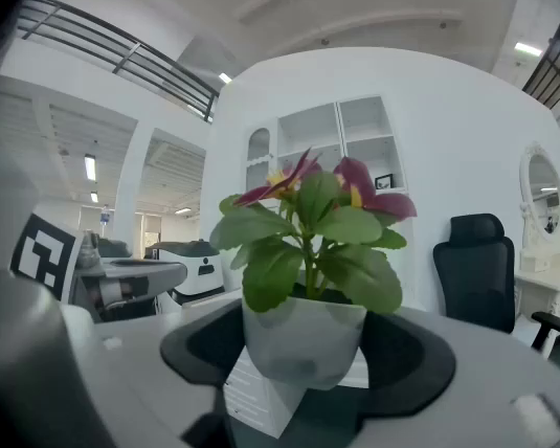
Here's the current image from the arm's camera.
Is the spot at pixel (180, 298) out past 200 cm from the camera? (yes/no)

No

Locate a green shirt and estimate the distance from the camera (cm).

I'd need a view that shows the green shirt, and this one doesn't.

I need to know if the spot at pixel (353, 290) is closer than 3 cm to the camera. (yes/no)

No

